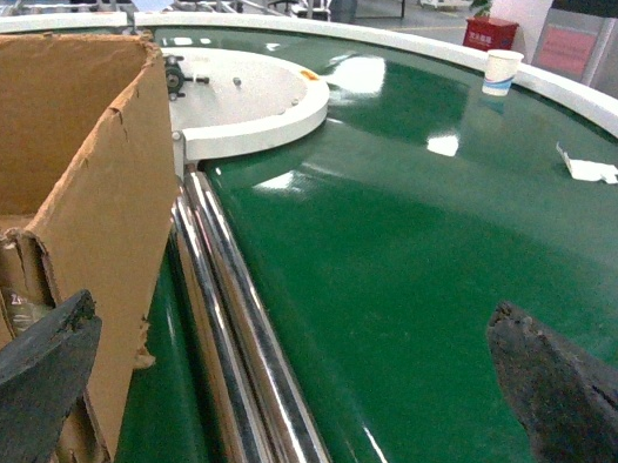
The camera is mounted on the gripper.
Q: Q: how far are the fingertips from the box at (45, 126)?
A: Approximately 0.431 m.
Q: How far away along the pointing direction is the shiny metal rail at (301, 450) from the gripper fingertips?
A: About 0.106 m.
Q: how much do we shift the wrist sideways to center the fingers on the shiny metal rail at (301, 450)
A: About 0.023 m to the right, I think.
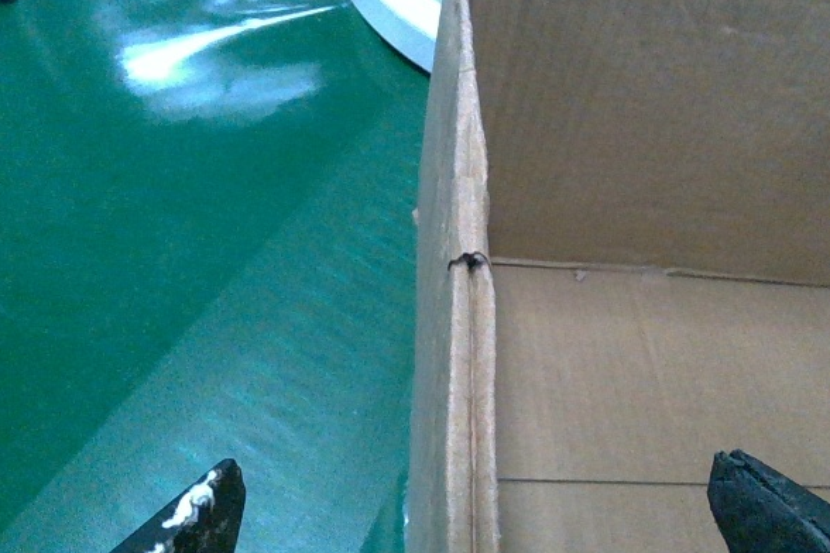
Q: Q: how far are the fingertips from the green conveyor belt at (194, 165)?
A: Approximately 0.387 m.
Q: How far away along the pointing direction is the box at (645, 179) from the gripper fingertips?
A: About 0.243 m.
Q: how much do we shift the wrist sideways to center the fingers on the box at (645, 179)
A: About 0.110 m to the right, I think.
